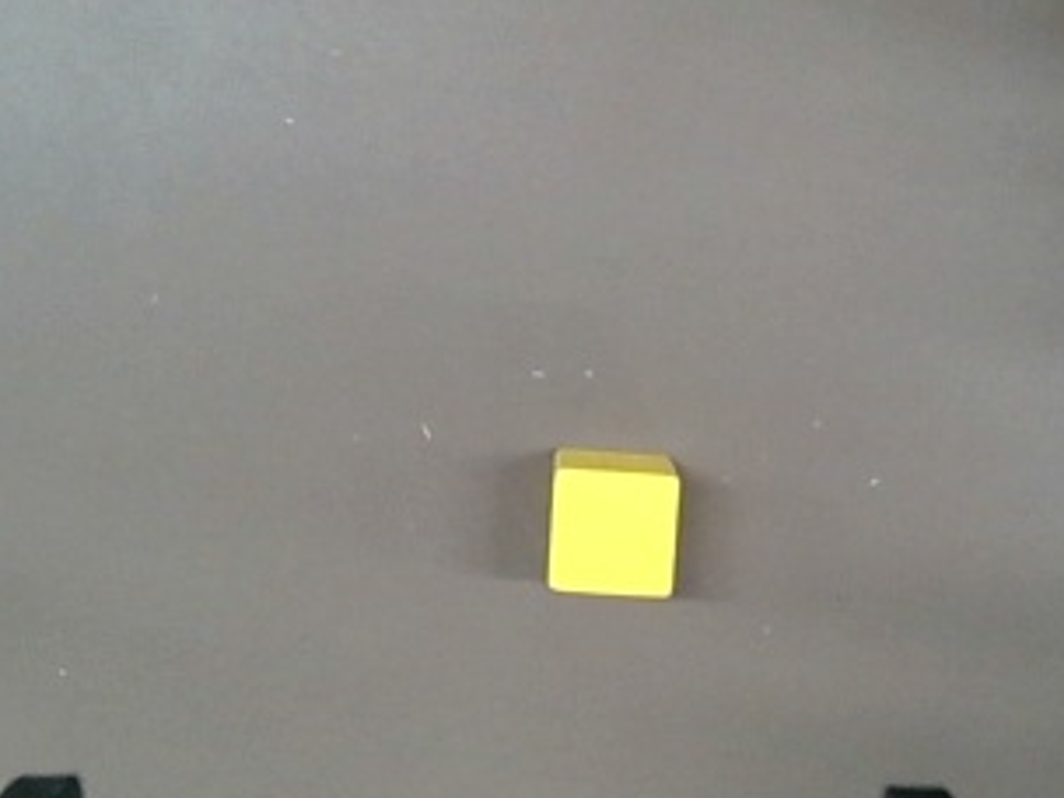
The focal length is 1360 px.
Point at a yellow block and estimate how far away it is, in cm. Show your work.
Location: (614, 540)
Edge pixels: (609, 592), (618, 452)
Size in the image = sqrt((618 - 609)^2 + (592 - 452)^2) = 140 px
True size ≈ 5.5 cm
Depth = focal length * true size / size in the image = 1360 * 5.5 / 140 = 53.4 cm
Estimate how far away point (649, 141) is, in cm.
57.6
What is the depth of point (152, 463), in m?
0.588
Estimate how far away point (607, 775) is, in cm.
59.7
